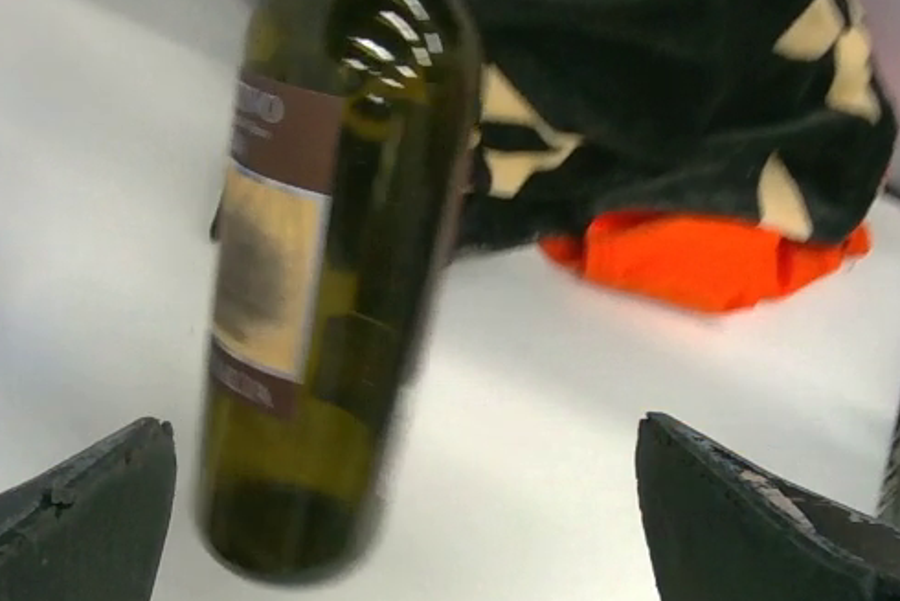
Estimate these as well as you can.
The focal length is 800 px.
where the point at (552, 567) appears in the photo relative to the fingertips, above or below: below
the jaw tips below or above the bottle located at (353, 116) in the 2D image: below
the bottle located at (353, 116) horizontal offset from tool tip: 12 millimeters left
